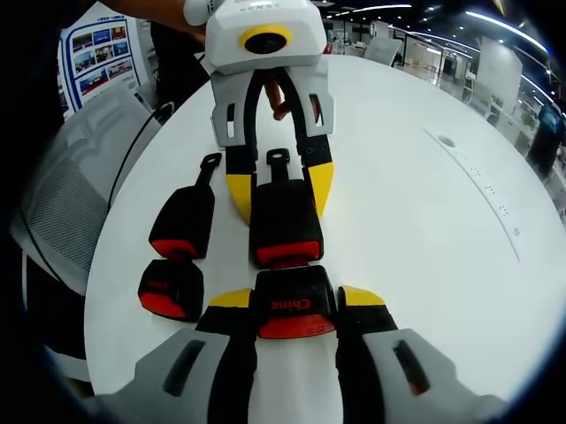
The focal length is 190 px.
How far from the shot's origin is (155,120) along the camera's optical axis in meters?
0.37

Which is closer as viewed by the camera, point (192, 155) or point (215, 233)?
point (215, 233)

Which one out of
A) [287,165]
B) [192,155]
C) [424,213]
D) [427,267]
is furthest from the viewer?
[192,155]

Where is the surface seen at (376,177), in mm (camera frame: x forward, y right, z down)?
(194, 98, -34)

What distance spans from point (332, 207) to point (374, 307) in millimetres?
108

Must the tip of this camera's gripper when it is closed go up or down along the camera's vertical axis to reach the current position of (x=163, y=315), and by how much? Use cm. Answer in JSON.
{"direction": "down", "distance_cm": 2.0}

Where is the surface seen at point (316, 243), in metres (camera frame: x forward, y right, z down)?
(0.119, 0.017, 0.023)

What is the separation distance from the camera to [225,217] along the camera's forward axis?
173 millimetres

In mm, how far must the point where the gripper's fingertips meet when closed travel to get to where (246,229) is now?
71

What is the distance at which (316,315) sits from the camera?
0.09 m

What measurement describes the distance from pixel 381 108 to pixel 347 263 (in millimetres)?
370

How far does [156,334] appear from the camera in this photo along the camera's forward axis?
9.9 cm

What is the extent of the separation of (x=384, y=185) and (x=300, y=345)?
0.17 m

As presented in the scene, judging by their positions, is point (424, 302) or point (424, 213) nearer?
point (424, 302)

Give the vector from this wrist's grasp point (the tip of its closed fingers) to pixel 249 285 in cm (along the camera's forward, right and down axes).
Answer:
(0.4, -3.4, -0.3)

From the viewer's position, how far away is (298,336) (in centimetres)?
9.0

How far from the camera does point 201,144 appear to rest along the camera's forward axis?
276mm

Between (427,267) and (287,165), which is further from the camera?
(287,165)

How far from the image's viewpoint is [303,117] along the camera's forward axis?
13.5 centimetres

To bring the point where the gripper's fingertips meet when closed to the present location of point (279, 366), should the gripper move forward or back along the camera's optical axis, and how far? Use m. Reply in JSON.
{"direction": "back", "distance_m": 0.035}

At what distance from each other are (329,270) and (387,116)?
0.34m

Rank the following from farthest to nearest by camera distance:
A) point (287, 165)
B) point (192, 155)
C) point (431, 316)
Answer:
point (192, 155), point (287, 165), point (431, 316)

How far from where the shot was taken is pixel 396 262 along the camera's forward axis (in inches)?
5.14

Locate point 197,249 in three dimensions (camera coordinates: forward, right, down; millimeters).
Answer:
(135, -74, 34)

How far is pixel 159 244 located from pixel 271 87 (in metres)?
0.18

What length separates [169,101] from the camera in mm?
1138

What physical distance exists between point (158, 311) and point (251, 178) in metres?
0.13
